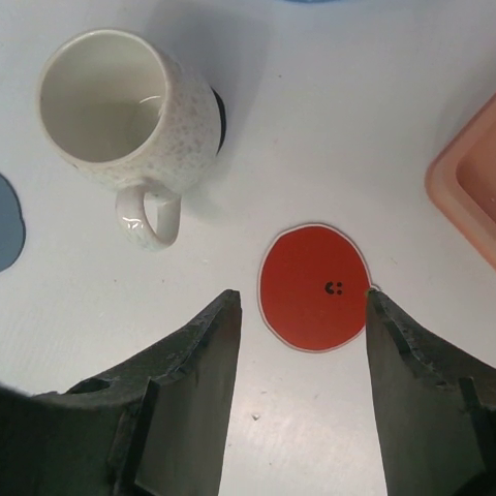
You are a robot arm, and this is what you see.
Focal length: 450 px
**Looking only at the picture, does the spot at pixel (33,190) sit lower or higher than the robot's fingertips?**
Higher.

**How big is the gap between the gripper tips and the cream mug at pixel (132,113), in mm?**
About 237 millimetres.

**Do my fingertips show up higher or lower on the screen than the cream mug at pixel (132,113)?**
Lower.

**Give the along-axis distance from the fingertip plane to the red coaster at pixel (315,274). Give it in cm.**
About 10.0 centimetres.

